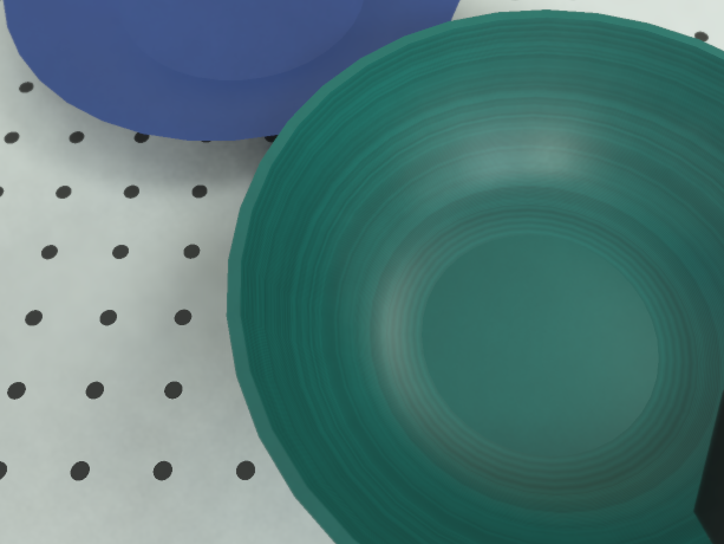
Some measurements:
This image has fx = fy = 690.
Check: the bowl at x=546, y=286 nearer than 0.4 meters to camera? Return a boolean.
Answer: True
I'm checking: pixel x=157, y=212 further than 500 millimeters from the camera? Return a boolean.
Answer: False
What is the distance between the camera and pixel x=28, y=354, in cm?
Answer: 19.9 centimeters.
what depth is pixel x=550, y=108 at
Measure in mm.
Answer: 203 millimeters.
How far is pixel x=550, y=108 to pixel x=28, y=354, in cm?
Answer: 16.9 centimeters.
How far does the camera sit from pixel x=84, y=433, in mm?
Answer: 188 millimeters.
